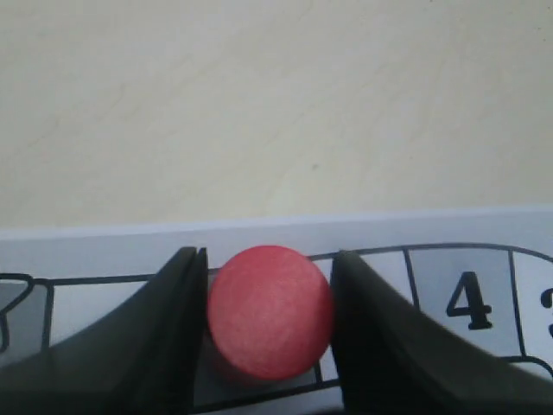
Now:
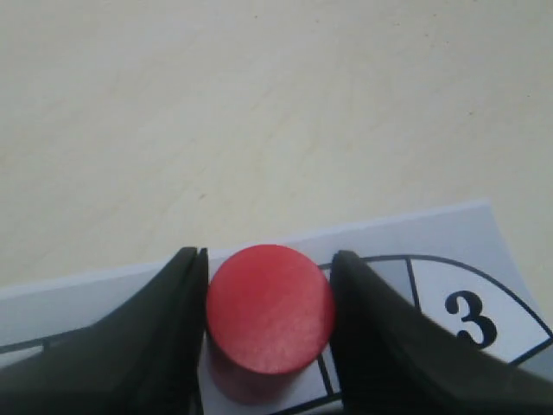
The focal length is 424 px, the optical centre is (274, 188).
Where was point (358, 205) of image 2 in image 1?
[464, 193]
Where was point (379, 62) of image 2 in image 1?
[493, 51]
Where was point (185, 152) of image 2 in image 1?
[304, 120]
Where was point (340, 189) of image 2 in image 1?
[447, 175]
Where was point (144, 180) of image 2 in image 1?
[267, 143]
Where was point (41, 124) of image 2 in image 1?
[176, 76]
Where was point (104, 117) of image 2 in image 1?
[231, 77]
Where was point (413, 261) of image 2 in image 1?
[515, 253]
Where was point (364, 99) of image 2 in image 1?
[475, 88]
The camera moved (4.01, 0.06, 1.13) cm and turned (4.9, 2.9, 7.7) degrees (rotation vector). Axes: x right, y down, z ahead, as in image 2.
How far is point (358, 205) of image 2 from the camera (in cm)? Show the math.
Same point in image 1: (464, 193)
Lens distortion: small
With the camera's turn undone = (464, 193) rotated by (-4.9, -2.9, -7.7) degrees = (441, 205)
Disparity in x = 441 - 358 = 83 px
Pixels from centre = 441 - 274 = 167 px
Depth = (focal length × move right - pixels from centre × move ahead) / disparity = (424 × 4.01 - 167 × 1.13) / 83 = (1700.24 - 188.71) / 83 = 1511.53 / 83 = 18.2 cm
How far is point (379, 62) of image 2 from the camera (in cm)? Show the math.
Same point in image 1: (493, 51)
Lens distortion: small
With the camera's turn undone = (493, 51) rotated by (-4.9, -2.9, -7.7) degrees = (445, 68)
Disparity in x = 445 - 379 = 66 px
Pixels from centre = 445 - 274 = 171 px
Depth = (focal length × move right - pixels from centre × move ahead) / disparity = (424 × 4.01 - 171 × 1.13) / 66 = (1700.24 - 193.23) / 66 = 1507.01 / 66 = 22.8 cm
